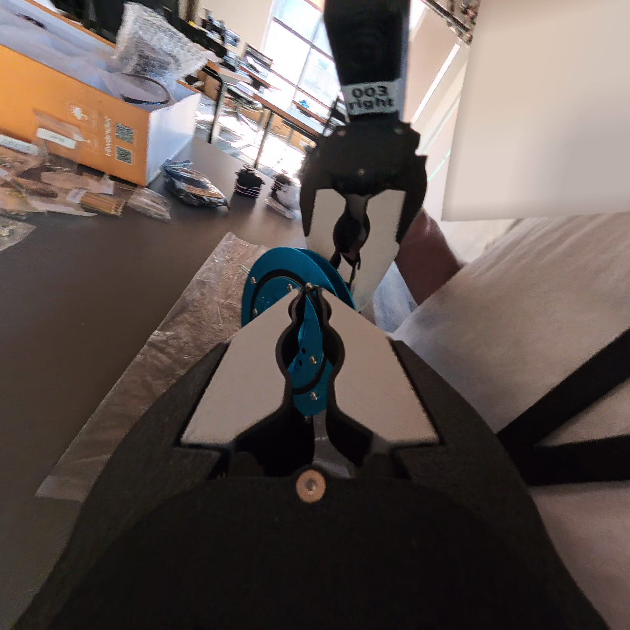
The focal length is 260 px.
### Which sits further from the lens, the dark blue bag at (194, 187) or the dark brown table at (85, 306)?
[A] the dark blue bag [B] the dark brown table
A

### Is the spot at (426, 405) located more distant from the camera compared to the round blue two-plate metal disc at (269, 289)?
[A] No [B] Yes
A

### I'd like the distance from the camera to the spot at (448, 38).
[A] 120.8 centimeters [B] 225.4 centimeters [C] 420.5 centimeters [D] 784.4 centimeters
C

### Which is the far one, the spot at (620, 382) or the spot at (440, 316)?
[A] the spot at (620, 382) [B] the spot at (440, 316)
B

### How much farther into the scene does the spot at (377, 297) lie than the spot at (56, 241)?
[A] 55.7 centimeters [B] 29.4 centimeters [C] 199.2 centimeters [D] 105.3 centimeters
C

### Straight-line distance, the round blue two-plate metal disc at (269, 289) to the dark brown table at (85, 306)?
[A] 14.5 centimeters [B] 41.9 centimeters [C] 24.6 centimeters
A

